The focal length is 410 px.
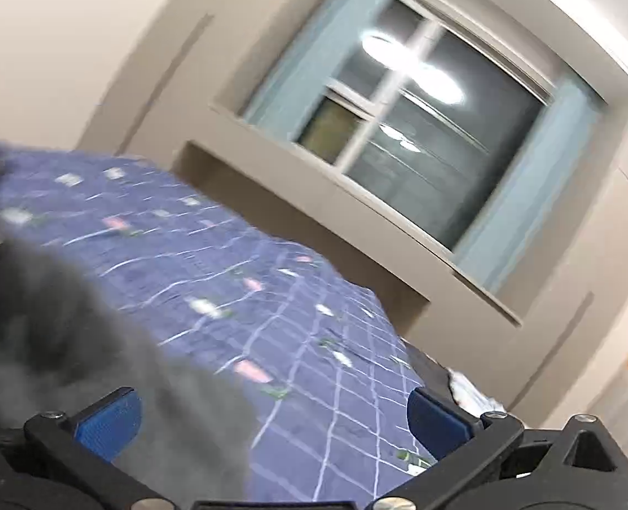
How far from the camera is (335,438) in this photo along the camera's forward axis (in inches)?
16.41

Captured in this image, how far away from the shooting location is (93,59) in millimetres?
1579

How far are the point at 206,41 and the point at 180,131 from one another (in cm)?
48.3

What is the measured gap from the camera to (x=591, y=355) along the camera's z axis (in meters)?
1.859

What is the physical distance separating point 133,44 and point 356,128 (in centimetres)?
140.4

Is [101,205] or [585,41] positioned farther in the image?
[585,41]

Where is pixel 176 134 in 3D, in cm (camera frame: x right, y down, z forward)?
(-64.9, -59.0, 184.2)

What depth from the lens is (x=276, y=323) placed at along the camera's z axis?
0.641 meters

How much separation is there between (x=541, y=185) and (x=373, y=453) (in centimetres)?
232.9

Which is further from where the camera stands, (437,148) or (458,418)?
(437,148)

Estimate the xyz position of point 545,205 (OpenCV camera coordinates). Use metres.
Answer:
(1.431, -0.331, 2.241)

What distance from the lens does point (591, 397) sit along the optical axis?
1.696 meters

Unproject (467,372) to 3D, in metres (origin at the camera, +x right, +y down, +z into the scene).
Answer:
(0.786, 0.573, 1.911)

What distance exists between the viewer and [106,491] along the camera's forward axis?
0.053 m

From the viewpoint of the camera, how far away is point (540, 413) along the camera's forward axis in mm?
1919

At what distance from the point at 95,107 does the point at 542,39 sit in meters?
2.749

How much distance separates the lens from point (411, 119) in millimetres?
2587

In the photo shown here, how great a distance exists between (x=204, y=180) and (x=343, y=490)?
1.938m

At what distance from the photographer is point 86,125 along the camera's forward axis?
1850mm

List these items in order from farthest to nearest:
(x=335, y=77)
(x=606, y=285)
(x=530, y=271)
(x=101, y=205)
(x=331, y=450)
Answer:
(x=335, y=77)
(x=530, y=271)
(x=606, y=285)
(x=101, y=205)
(x=331, y=450)

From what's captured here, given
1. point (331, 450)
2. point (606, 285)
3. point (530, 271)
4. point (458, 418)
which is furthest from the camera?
point (530, 271)

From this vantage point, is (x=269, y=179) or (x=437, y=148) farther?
(x=437, y=148)

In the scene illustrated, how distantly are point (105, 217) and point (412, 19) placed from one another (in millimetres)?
2576
